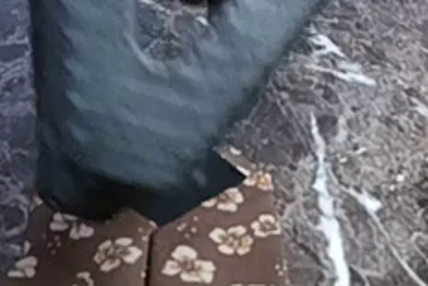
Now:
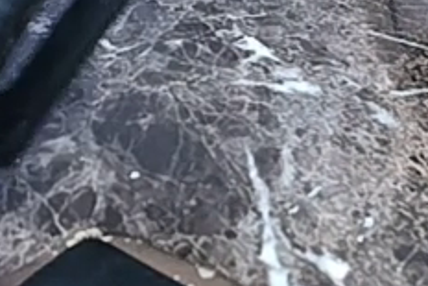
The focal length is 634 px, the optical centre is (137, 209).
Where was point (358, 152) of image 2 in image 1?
[399, 130]
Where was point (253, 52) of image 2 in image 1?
[324, 47]
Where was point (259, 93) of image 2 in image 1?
[325, 76]
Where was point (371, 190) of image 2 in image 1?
[405, 157]
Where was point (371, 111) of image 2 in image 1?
[414, 104]
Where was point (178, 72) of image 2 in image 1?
hidden
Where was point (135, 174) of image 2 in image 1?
hidden
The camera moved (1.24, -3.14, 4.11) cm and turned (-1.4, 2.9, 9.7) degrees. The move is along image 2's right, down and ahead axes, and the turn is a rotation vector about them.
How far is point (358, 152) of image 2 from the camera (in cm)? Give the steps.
Same point in image 1: (399, 130)
Lens distortion: too large to triangulate
Depth by eye ≈ 17.5 cm
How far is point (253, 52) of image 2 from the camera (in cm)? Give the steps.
Same point in image 1: (324, 47)
Lens distortion: too large to triangulate
Depth by eye ≈ 21.9 cm
